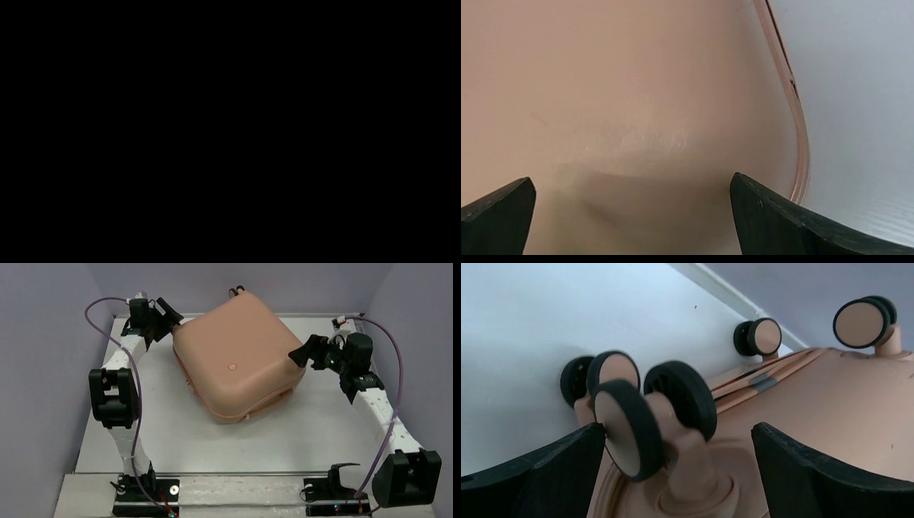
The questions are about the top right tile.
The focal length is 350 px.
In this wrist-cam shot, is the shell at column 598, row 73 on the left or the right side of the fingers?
Left, no doubt.
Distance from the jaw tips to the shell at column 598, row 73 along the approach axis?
6.9 centimetres along the approach axis.
